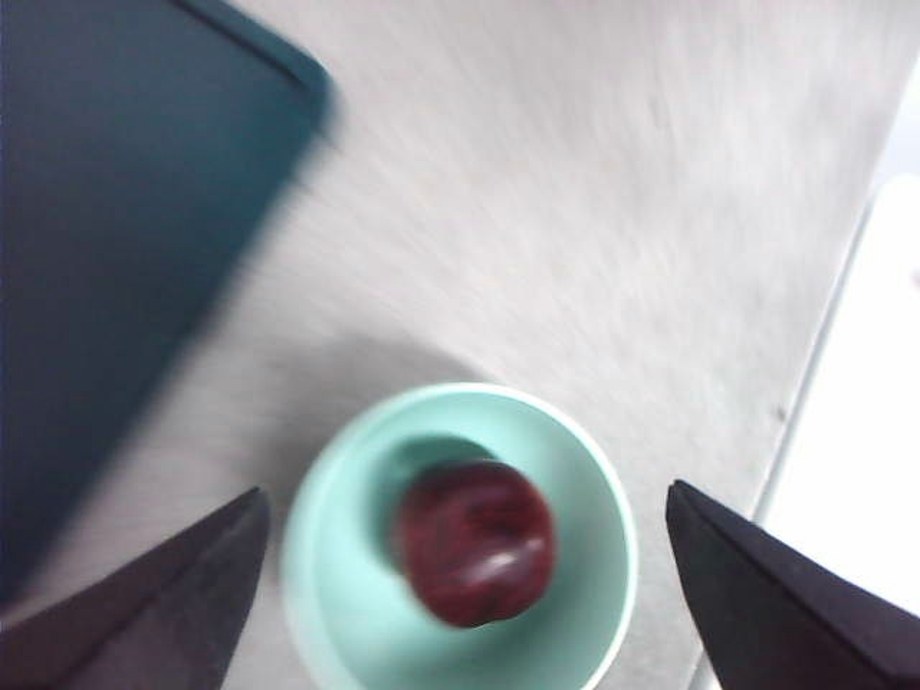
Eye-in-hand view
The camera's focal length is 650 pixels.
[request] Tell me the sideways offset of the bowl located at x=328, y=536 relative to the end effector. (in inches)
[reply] Best guess: 2.1 inches left.
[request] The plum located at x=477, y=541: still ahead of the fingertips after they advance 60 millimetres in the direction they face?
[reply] yes
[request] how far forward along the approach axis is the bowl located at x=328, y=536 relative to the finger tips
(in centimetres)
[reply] Close to 9.8 centimetres.
